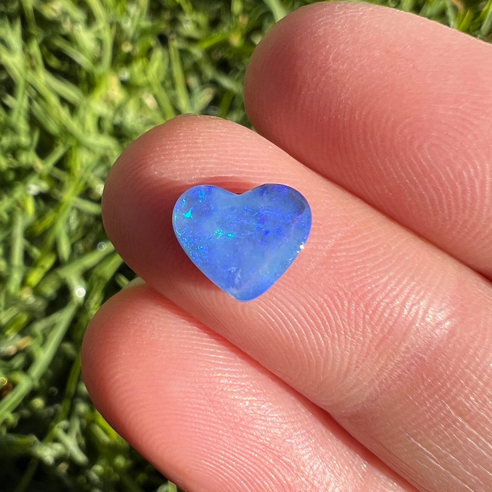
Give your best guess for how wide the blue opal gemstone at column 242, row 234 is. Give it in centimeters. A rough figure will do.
About 1 cm.

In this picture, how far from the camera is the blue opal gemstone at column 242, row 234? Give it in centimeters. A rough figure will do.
About 7 cm.

